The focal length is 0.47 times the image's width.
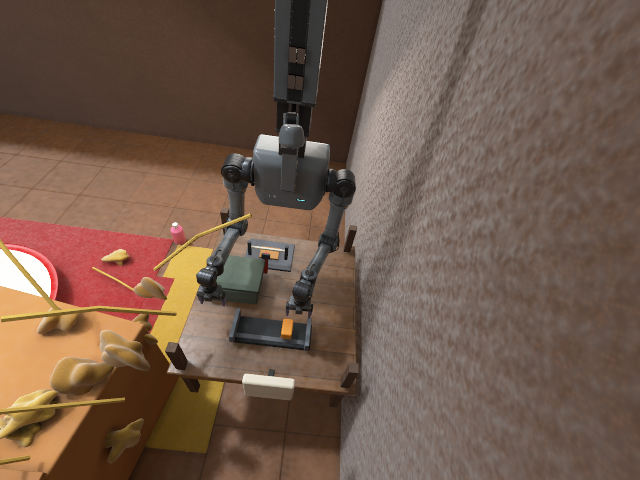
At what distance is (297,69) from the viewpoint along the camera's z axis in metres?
1.05

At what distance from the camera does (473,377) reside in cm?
67.1

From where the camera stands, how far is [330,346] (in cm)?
168.3

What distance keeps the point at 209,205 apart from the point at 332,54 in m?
1.90

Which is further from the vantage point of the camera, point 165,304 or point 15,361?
point 165,304

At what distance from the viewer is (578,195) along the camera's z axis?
0.47m

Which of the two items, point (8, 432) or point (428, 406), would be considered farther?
point (8, 432)

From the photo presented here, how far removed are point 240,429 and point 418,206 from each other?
5.772 feet

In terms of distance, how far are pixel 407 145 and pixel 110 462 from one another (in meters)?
1.94

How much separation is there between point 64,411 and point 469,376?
149.9cm

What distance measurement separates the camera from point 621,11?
0.44 meters

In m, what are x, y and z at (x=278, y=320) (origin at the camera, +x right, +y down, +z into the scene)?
(-0.225, 0.437, 1.717)

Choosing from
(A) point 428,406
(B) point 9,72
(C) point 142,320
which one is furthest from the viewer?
(B) point 9,72

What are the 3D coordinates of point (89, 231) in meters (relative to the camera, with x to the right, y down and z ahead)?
(-2.028, -0.075, 2.782)

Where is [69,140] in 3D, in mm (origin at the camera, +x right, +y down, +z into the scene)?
(-2833, -1125, 3576)

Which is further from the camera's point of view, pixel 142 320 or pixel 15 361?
pixel 142 320

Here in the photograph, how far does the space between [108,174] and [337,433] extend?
3.27 metres

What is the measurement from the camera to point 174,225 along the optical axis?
8.792 ft

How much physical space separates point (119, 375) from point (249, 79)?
292.5 cm

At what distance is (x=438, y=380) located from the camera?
82.3cm

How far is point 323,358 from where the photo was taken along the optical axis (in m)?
1.64

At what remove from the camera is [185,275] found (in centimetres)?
261.8

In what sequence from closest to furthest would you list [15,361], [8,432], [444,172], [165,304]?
[444,172] → [8,432] → [15,361] → [165,304]
